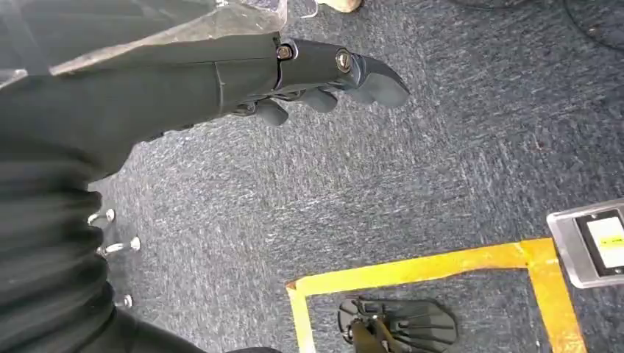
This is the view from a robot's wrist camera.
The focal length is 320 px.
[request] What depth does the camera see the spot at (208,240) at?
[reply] The camera is 37.7 inches from the spot at (208,240).
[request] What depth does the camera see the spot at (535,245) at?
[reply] The camera is 20.9 inches from the spot at (535,245).
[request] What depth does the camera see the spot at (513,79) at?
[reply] The camera is 21.9 inches from the spot at (513,79).
